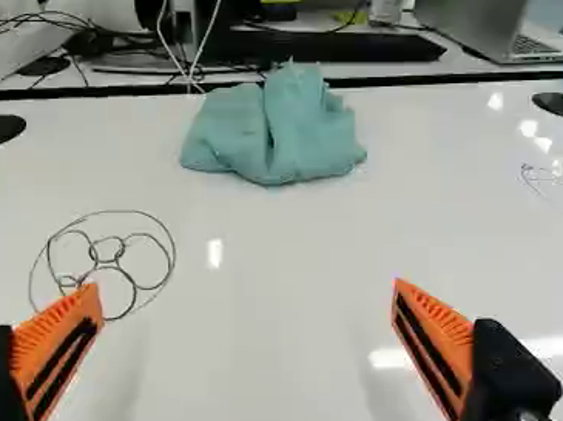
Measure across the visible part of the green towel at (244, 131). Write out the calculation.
True size ≈ 21.8 cm
Endpoints: (185, 141), (353, 114)
Apparent size = √((353 - 185)² + (141 - 114)²) = 170 px
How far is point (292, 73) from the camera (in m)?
0.481
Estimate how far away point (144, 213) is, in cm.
35.9
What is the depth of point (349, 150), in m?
0.421
